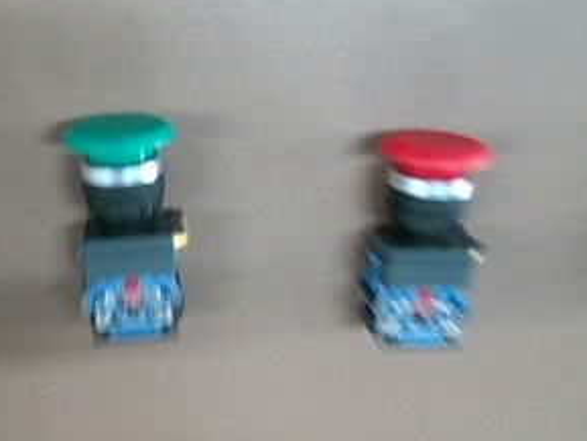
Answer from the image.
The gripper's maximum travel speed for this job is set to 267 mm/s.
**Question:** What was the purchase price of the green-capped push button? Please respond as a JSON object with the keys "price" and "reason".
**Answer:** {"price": null, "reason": "The purchase price cannot be determined from the photo."}

**Question:** How far do you reckon the surface at (45, 433) is from the red-capped button seen at (425, 238)?
**Answer:** ~171mm

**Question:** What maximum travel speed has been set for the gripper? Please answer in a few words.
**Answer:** 267 mm/s.

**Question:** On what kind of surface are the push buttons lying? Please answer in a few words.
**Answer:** A plain, greyish-brown surface.

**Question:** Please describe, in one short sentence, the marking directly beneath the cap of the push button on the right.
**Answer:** There is a shiny, silver-coloured band directly beneath the cap.

